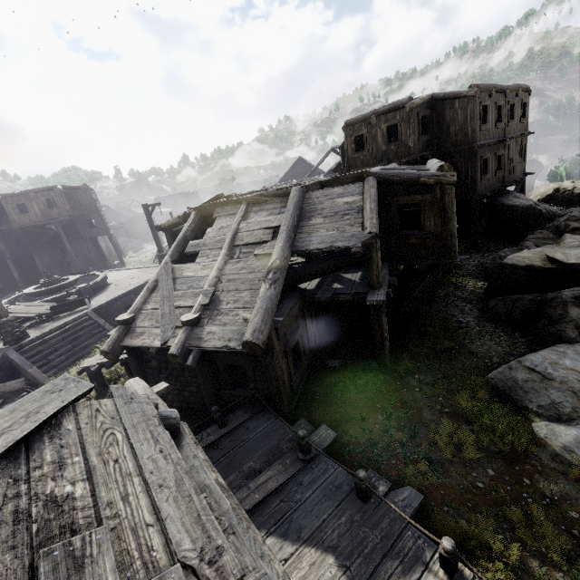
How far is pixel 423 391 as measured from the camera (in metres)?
8.16

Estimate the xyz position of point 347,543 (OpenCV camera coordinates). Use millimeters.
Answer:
(967, 4255, 4871)

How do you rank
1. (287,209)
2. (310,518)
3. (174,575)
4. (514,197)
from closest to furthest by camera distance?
(174,575), (310,518), (287,209), (514,197)

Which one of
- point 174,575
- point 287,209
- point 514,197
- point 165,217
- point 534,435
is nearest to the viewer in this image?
point 174,575

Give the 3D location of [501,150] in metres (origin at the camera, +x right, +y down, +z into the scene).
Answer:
(13.18, -8.66, 18.06)

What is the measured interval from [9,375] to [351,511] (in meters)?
15.0

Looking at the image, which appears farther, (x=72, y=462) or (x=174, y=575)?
(x=72, y=462)

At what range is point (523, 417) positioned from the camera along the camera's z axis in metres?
6.85

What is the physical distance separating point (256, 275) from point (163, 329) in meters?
2.94

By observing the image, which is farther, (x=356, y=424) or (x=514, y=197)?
(x=514, y=197)

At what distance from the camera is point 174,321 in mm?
8172

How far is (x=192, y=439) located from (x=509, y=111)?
24.7 metres

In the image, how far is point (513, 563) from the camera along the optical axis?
448 cm

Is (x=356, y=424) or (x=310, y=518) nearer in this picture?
(x=310, y=518)

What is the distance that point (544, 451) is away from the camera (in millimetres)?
6039

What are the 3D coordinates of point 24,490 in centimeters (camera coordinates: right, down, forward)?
(-204, 154, 222)

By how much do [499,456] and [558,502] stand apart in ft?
3.55

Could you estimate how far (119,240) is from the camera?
5131 cm

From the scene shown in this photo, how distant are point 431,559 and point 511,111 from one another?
24436mm

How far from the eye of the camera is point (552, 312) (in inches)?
356

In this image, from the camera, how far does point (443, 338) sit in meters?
10.2

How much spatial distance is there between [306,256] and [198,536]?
9.31m

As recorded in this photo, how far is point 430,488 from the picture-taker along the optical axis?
19.0 feet
